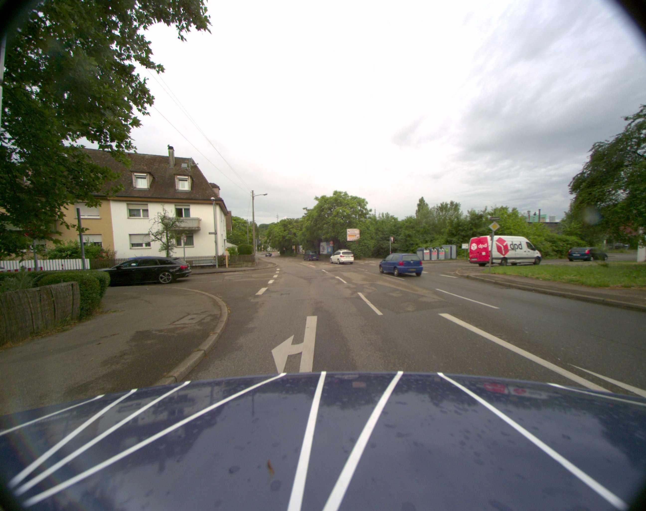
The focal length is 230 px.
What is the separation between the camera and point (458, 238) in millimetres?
33067

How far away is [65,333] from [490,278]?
1534 centimetres

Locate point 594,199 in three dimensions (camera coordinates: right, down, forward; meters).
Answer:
(13.09, -2.83, 10.99)

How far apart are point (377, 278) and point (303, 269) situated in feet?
28.8

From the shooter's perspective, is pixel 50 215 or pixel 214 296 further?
pixel 214 296

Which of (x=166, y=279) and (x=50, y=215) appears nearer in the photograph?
(x=50, y=215)

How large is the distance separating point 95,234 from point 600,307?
31940mm

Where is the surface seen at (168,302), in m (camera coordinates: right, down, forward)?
(-5.21, 1.47, 7.59)

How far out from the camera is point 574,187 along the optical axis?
38.5ft

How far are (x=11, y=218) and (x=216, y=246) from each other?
1882 cm

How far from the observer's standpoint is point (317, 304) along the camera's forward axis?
24.2 ft

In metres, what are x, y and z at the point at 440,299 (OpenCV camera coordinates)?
(3.95, 1.42, 7.75)

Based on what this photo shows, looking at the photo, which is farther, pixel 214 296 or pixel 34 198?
pixel 214 296

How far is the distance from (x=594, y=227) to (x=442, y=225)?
97.3ft

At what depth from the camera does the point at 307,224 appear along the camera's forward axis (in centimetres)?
3779

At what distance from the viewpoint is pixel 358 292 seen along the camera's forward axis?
9.28 m

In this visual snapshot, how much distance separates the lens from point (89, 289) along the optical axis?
5.15 m

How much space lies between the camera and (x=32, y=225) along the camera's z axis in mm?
5690

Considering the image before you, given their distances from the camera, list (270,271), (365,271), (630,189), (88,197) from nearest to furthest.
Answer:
(88,197) < (630,189) < (365,271) < (270,271)

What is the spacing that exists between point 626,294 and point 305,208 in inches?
1883

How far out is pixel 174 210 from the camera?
22.4 m

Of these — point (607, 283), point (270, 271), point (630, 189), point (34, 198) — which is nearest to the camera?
point (34, 198)

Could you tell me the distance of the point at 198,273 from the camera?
1772 centimetres
